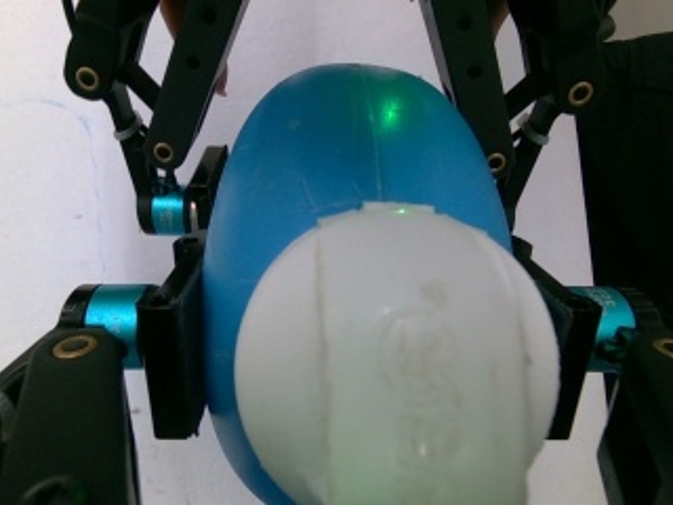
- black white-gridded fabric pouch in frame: 0
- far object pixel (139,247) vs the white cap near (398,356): pixel (139,247)
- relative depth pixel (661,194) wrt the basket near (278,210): not in the image
